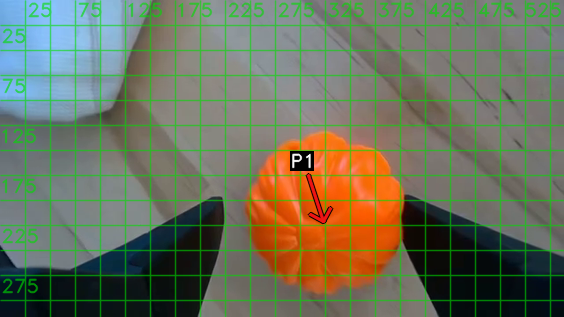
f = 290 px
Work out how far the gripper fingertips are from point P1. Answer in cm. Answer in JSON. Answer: {"value_cm": 2.3}
